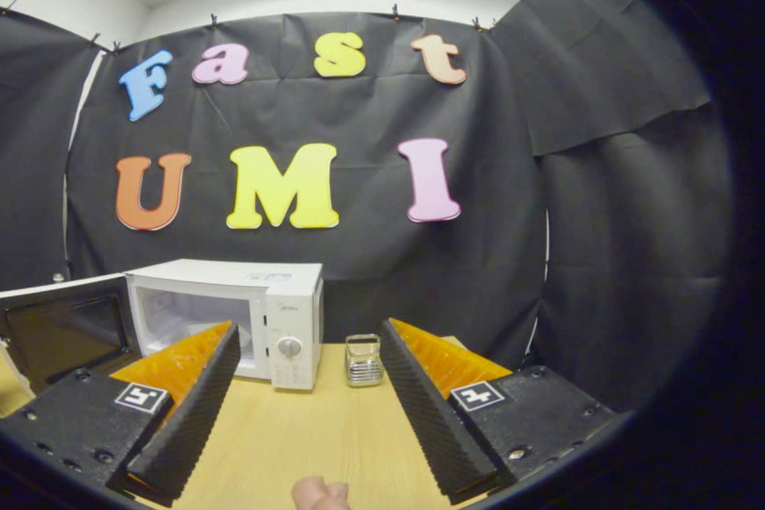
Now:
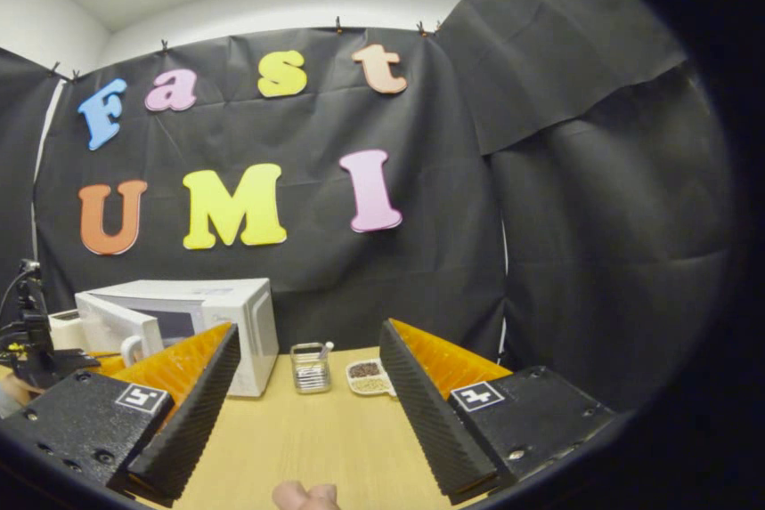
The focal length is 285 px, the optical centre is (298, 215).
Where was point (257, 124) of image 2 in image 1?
[312, 103]
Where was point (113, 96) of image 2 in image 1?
[158, 67]
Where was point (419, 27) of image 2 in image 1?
[475, 22]
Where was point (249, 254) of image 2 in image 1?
[298, 237]
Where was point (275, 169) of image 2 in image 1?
[330, 150]
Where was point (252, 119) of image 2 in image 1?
[307, 98]
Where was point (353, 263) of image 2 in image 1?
[406, 253]
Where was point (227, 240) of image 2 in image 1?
[275, 221]
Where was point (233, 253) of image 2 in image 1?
[281, 235]
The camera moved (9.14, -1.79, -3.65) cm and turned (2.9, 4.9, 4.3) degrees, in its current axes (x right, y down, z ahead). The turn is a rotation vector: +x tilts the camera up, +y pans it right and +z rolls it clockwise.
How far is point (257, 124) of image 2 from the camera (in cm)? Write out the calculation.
Same point in image 1: (312, 103)
Lens distortion: too large to triangulate
Estimated depth: about 97.3 cm
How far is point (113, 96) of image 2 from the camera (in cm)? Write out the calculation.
Same point in image 1: (158, 67)
Lens distortion: too large to triangulate
Estimated depth: about 99.7 cm
